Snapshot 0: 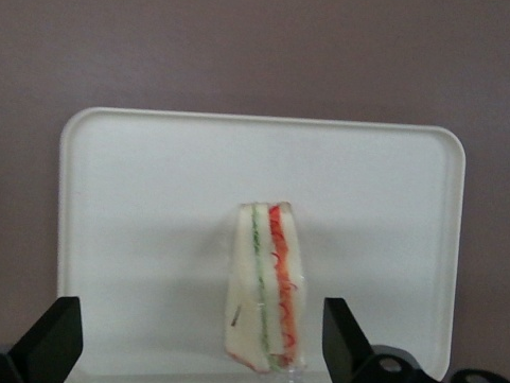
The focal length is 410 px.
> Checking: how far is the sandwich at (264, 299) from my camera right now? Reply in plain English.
33.0 centimeters or so.
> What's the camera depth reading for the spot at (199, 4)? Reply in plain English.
It's about 36.3 centimeters away.
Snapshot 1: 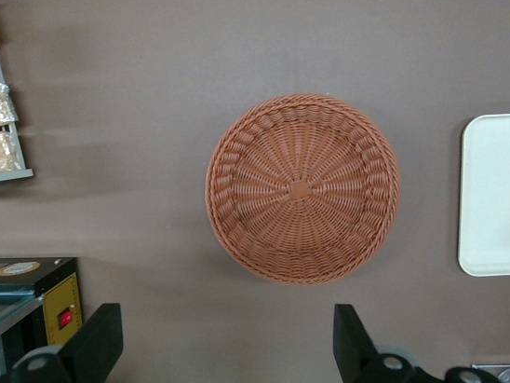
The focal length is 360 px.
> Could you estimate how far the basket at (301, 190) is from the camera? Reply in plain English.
It's about 59.1 centimeters away.
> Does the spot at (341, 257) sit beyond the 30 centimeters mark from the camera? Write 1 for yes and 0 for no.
1
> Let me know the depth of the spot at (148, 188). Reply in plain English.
Close to 61.4 centimeters.
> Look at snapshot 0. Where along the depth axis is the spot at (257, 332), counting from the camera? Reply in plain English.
About 32.3 centimeters from the camera.
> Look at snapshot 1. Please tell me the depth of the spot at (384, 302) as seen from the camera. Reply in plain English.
Its depth is about 62.3 centimeters.
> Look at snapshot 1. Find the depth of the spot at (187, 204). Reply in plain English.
Depth: 61.4 centimeters.
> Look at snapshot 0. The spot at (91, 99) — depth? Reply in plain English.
Estimated at 35.7 centimeters.
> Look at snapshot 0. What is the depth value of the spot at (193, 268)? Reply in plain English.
Close to 38.5 centimeters.
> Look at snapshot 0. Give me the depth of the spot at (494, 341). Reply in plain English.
Looks like 44.3 centimeters.
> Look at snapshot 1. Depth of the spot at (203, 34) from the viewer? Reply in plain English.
About 57.0 centimeters.
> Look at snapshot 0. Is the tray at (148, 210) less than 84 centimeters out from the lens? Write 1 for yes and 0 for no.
1
